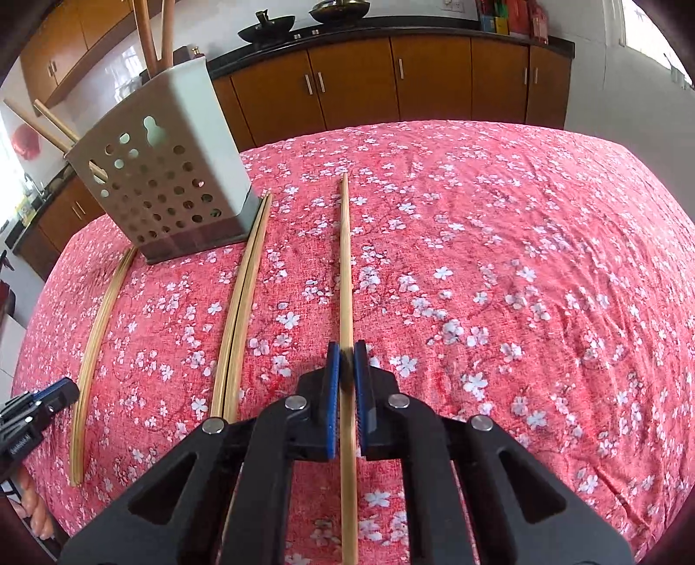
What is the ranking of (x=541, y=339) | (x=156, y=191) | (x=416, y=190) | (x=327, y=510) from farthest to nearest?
(x=416, y=190) > (x=156, y=191) > (x=541, y=339) > (x=327, y=510)

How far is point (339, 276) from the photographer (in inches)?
6.44

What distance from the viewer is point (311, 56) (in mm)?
884

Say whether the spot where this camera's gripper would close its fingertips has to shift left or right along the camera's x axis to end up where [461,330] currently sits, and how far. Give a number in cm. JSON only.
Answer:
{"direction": "right", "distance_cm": 5.8}

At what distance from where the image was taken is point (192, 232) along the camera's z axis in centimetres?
19.2

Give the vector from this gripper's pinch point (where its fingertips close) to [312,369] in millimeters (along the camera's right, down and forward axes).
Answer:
(-18, 7, 0)

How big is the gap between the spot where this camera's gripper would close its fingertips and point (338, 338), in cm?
1.3

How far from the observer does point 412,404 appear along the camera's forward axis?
0.072 meters

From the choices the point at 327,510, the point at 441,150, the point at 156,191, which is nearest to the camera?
the point at 327,510

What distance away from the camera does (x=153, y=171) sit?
141 mm

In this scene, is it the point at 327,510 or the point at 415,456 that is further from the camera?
the point at 327,510

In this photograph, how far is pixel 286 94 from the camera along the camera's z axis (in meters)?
1.026

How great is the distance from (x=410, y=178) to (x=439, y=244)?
0.270 feet

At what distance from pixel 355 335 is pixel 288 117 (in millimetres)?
1334

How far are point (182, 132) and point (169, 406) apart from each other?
16.9cm

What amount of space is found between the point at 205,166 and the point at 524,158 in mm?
303

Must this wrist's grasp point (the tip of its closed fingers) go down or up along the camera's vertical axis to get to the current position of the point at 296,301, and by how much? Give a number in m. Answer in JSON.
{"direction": "up", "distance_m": 0.025}

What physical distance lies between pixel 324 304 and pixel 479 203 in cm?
14.1

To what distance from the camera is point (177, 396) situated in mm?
129

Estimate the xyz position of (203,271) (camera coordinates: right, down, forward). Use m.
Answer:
(-0.112, -0.008, 0.189)

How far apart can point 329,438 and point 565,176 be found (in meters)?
0.313

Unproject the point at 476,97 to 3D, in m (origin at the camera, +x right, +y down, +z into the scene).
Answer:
(0.687, -0.986, 1.053)

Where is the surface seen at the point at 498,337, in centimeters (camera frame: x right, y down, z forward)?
(7.8, 2.8, 12.2)

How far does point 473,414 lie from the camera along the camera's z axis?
0.102m

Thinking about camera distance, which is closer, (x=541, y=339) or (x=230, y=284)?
(x=541, y=339)

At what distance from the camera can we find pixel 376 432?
66mm

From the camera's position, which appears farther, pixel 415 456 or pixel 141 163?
pixel 141 163
